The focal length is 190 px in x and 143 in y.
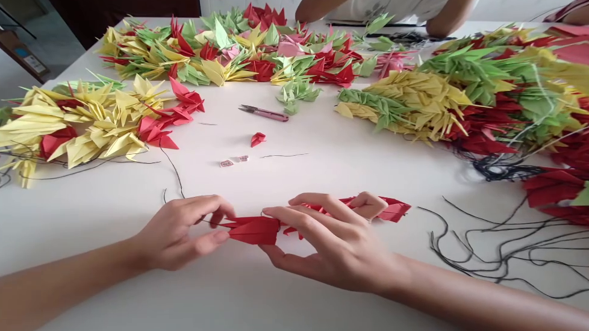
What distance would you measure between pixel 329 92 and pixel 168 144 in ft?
1.262

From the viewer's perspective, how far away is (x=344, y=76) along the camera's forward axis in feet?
1.534

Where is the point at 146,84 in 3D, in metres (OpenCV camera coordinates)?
(-0.302, -0.225, 0.317)

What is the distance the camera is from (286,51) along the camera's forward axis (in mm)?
468

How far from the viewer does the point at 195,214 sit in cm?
16.3

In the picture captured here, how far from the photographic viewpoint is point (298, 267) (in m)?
0.181

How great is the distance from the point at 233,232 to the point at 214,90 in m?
0.390

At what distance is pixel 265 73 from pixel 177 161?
1.159 ft

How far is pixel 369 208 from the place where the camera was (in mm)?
209

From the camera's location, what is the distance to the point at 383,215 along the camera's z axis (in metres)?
0.289

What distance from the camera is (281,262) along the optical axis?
0.183 meters

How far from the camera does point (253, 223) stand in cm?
18.1

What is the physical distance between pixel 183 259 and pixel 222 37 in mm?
547

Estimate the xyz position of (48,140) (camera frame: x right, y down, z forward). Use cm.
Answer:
(-38.5, -5.2, 19.9)

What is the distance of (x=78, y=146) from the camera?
202 mm

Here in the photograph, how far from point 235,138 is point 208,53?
302 millimetres

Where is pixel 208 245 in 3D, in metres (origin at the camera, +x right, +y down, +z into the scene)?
(-0.068, 0.086, 0.141)
